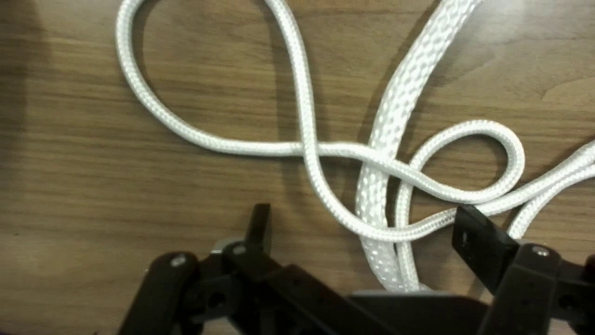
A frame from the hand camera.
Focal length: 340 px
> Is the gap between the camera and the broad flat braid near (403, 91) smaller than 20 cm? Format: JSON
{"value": true}
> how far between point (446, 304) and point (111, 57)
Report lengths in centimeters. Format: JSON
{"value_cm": 16.1}
